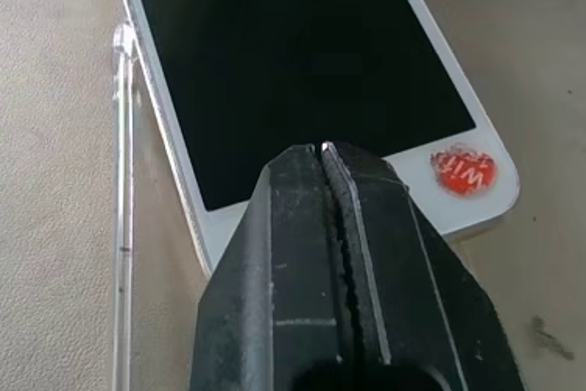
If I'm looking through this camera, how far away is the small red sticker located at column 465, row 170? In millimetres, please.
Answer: approximately 111 mm
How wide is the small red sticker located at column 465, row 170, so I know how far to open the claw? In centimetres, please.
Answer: approximately 1.1 cm
